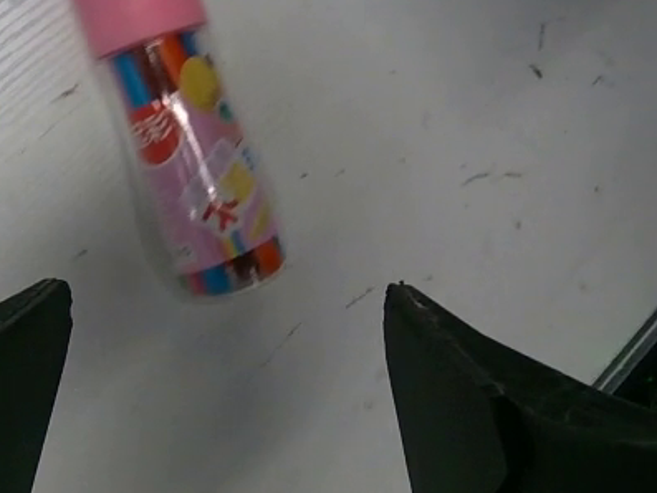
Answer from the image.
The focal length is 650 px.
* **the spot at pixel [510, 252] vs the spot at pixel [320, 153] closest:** The spot at pixel [320, 153]
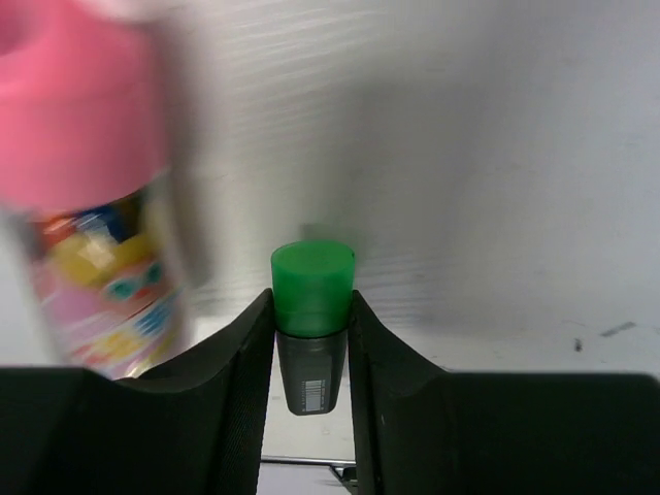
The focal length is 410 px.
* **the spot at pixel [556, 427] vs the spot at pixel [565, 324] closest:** The spot at pixel [556, 427]
